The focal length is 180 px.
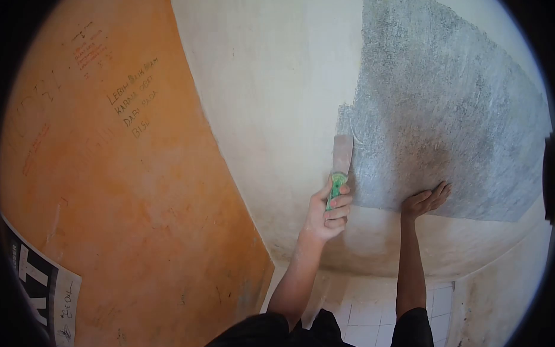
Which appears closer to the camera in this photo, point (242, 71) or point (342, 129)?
point (242, 71)

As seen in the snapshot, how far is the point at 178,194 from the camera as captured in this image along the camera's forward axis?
359mm

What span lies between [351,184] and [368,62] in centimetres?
30.5

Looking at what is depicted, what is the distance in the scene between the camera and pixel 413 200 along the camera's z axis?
0.39 metres

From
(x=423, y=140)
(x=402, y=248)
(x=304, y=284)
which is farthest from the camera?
(x=402, y=248)

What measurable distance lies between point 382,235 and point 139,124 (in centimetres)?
85.5

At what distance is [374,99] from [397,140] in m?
0.11

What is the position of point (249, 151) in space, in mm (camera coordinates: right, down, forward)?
(-73, -56, 466)

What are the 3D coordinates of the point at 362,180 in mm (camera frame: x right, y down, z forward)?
(215, 16, 429)

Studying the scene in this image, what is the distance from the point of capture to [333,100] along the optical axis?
300mm

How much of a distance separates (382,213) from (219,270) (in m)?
0.59

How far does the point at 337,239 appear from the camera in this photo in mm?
760

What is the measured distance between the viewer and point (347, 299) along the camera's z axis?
1.19 meters

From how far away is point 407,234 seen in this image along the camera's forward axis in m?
0.39

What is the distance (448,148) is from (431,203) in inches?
7.02

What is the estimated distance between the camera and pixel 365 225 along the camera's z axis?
604 millimetres

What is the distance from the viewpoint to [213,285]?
0.52m

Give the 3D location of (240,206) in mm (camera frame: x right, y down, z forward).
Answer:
(-136, 123, 666)

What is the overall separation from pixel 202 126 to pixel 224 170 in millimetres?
169

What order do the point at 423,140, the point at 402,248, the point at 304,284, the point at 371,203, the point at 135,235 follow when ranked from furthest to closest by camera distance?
the point at 371,203 > the point at 402,248 > the point at 304,284 > the point at 423,140 > the point at 135,235

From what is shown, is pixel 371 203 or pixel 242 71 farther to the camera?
pixel 371 203

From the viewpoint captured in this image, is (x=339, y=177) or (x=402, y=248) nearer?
(x=339, y=177)

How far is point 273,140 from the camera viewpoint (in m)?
0.41
